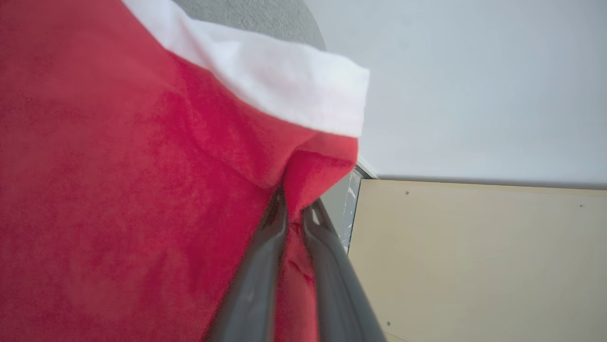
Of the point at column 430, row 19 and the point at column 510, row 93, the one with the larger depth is the point at column 510, row 93.
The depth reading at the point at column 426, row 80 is 0.45 m.
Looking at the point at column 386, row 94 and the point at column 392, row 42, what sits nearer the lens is the point at column 392, row 42.
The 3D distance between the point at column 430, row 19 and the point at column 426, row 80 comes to 0.13 m.
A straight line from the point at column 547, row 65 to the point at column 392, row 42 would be 0.26 m long.
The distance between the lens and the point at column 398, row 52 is 0.41 m.
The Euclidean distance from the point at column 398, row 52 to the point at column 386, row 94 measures 0.12 m.
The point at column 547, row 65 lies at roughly 0.36 m from the camera.
